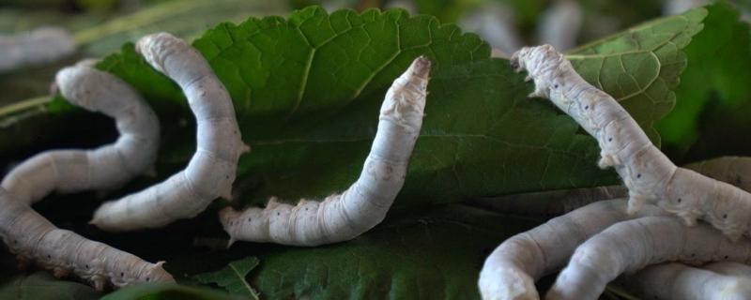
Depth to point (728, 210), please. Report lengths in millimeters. about 267 millimeters
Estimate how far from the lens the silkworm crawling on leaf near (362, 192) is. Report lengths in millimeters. about 272 millimeters
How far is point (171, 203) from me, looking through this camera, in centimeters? about 30.0 centimeters
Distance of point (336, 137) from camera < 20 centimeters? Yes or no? no
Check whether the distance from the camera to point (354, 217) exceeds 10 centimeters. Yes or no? yes
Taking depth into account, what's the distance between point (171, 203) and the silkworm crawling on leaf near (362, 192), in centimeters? about 5.5 centimeters
